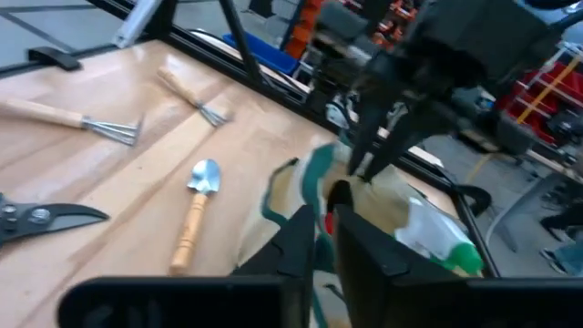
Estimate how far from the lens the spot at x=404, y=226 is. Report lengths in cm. 25.0
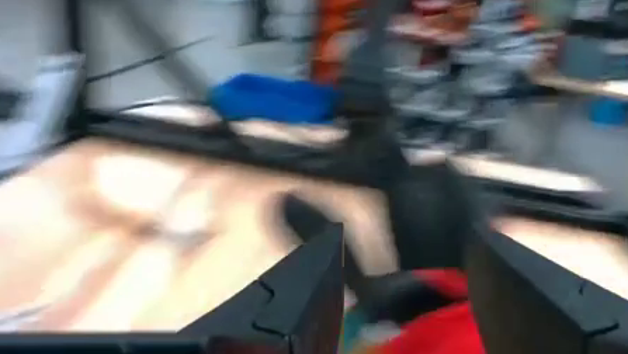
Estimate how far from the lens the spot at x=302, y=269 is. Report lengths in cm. 8.0
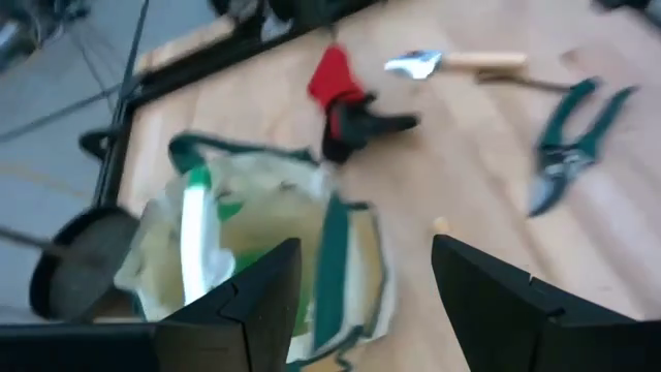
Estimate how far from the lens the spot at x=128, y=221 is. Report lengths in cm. 34.6
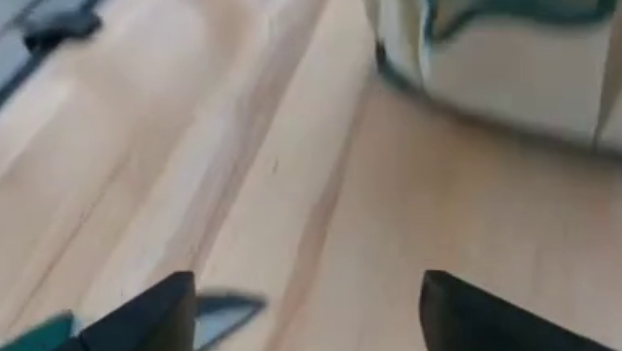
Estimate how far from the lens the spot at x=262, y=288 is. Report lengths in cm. 20.9
